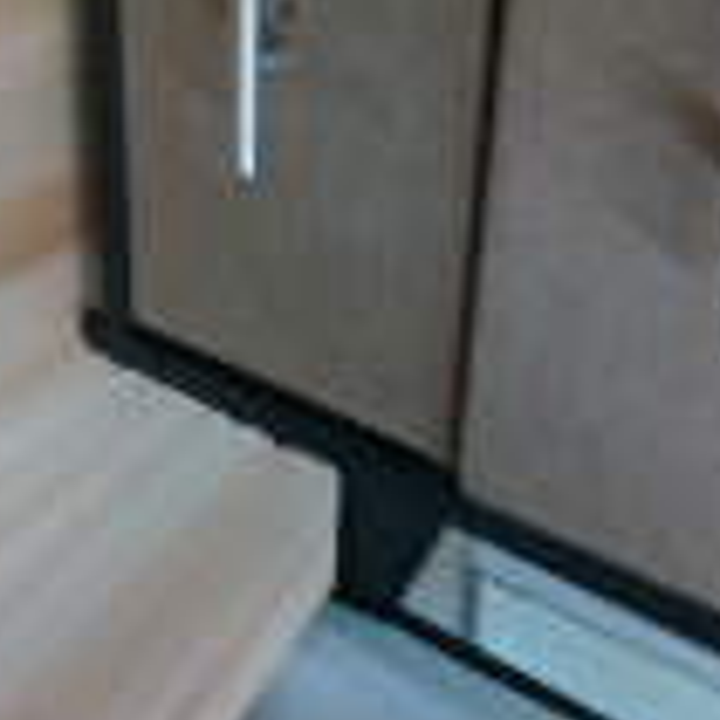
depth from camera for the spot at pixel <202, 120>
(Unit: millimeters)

About 441 mm.

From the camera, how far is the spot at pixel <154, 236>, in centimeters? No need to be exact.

Roughly 47 cm from the viewpoint.

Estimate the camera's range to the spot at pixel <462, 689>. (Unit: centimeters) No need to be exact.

Its depth is about 85 cm.

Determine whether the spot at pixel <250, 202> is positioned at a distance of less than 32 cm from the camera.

No

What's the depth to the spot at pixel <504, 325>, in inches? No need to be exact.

14 in or so.

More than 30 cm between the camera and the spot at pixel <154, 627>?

Yes

